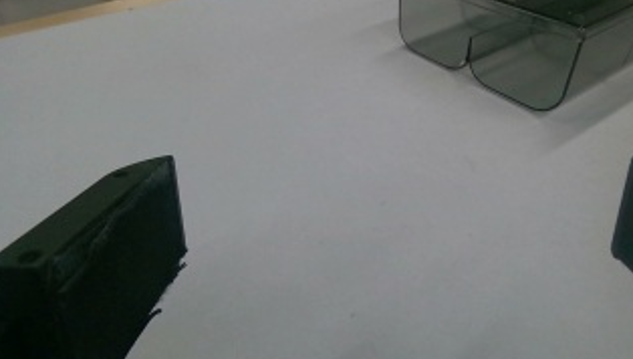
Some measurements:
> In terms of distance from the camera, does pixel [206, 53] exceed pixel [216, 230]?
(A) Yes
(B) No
(A)
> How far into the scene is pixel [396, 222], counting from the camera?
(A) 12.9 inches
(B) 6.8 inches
(B)
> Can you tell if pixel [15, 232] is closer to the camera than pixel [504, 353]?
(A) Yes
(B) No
(B)
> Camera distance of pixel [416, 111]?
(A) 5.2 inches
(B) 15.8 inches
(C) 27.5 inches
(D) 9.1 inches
(D)
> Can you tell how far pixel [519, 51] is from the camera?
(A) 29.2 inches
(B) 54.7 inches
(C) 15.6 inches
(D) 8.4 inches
(D)
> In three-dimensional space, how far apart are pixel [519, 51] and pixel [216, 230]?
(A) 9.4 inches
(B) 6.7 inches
(B)
